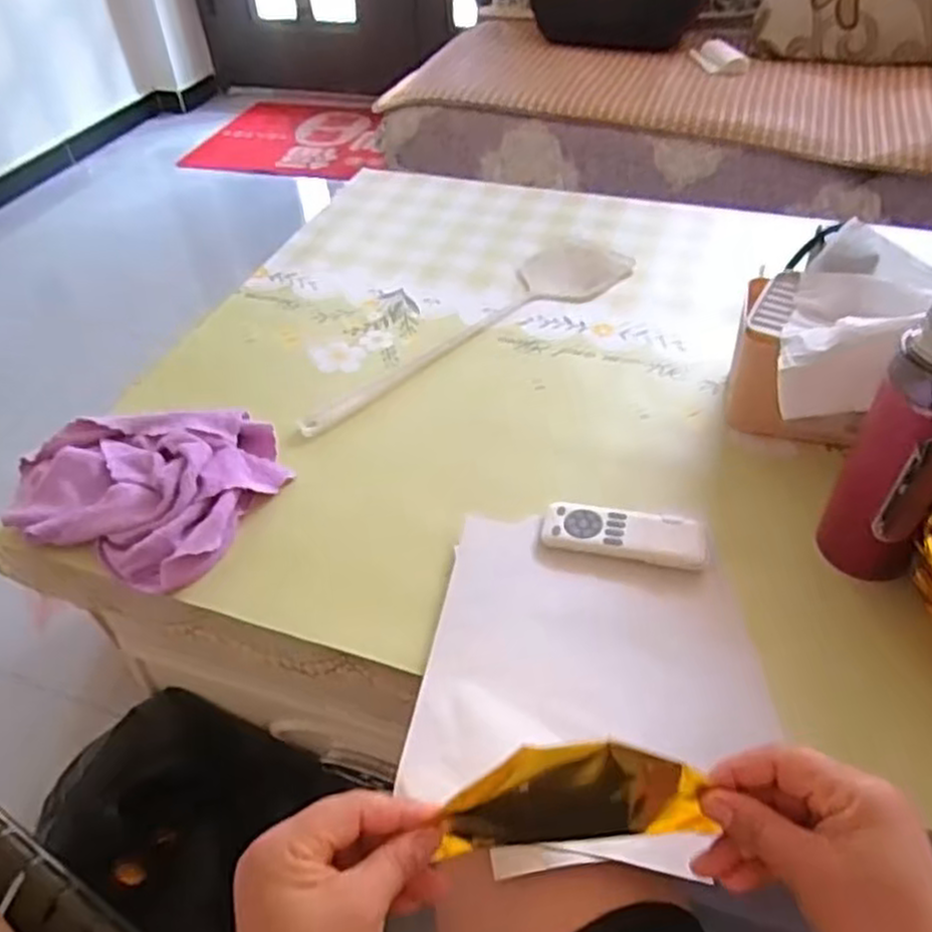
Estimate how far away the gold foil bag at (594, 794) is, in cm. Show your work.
Opposite edges: (439, 811), (705, 787)
Actual span ≈ 13.2 cm
Span in pixels = √((705 - 439)² + (811 - 787)²) = 267 px
Focal length ≈ 760 px
Depth = focal length × actual span / span in pixels = 760 × 13.2 / 267 = 37.6 cm
